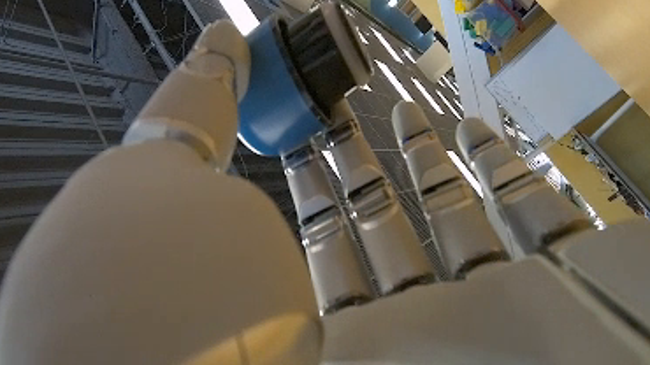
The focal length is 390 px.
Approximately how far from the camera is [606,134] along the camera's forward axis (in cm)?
424.9

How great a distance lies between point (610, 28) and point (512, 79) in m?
3.526

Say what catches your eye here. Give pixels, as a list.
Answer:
- cap (271, 109)

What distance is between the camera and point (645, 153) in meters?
4.189

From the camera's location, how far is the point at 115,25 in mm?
4189

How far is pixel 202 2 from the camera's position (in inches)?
161.09

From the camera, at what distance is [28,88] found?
308.5 cm

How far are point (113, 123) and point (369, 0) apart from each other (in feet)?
13.674

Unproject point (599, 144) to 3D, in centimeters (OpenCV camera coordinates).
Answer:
(292.4, -36.9, 428.3)

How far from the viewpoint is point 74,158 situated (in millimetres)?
3171

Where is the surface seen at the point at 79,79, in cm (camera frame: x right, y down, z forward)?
(-243.5, -93.5, 376.9)

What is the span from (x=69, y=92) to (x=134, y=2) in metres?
1.411

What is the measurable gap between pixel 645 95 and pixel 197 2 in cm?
397.3

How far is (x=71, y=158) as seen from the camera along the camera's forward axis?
10.312ft

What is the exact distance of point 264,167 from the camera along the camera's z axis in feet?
13.220
